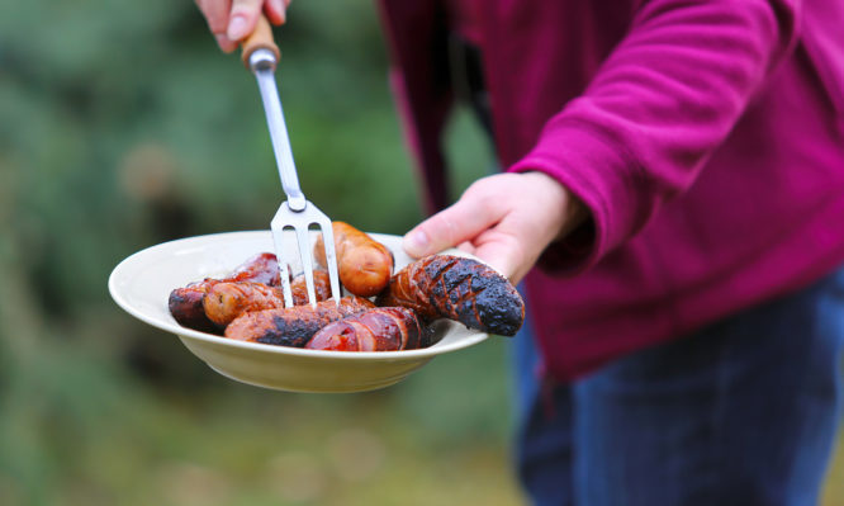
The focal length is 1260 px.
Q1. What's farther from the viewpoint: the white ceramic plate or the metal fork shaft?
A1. metal fork shaft

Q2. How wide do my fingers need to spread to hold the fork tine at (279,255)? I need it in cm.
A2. 0.5

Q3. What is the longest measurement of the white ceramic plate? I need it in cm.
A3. 21.4

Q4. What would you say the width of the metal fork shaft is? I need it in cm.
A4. 1.1

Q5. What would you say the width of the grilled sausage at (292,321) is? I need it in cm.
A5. 2.3

